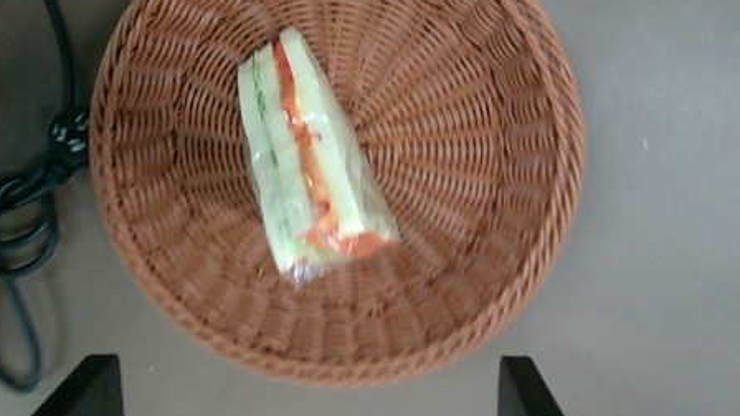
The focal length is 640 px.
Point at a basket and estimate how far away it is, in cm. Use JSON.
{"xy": [441, 55], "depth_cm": 39.9}
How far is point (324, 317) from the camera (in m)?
0.430
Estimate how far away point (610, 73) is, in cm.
41.0
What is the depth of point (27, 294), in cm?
46.8
